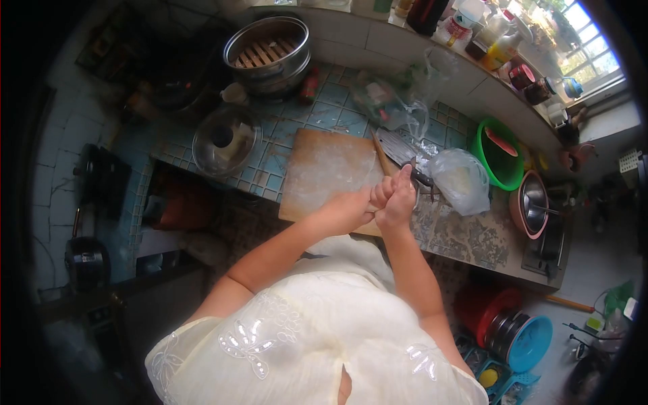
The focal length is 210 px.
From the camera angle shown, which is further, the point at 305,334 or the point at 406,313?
the point at 406,313

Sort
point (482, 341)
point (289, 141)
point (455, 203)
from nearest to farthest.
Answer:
point (455, 203)
point (289, 141)
point (482, 341)

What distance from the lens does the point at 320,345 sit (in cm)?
17.7

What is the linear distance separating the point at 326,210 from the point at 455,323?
165.2 centimetres

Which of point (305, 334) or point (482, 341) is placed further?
point (482, 341)

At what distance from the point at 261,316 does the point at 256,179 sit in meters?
0.531

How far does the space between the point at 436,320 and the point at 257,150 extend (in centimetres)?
68.2

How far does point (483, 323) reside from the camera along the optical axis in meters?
0.962

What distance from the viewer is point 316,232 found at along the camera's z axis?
32.5 cm

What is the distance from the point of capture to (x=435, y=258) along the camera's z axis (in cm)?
138.9

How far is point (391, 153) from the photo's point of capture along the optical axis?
0.627 metres

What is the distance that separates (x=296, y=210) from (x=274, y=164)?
17.1 cm

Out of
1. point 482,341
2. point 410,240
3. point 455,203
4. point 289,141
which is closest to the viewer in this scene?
point 410,240

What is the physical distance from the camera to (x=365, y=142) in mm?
629

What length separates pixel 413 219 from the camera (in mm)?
650

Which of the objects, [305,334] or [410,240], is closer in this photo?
[305,334]

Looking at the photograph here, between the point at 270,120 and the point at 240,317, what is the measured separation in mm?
637

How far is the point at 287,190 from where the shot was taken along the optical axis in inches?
24.22

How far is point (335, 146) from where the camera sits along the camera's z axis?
0.627 m

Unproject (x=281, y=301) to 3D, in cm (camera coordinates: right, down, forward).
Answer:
(-6.1, 10.3, 21.2)

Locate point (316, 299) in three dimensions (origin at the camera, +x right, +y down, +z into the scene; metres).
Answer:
(-0.022, 0.105, 0.225)

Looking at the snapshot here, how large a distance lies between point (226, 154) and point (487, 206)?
88.4cm

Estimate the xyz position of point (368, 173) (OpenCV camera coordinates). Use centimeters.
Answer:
(9.9, -10.8, 62.6)
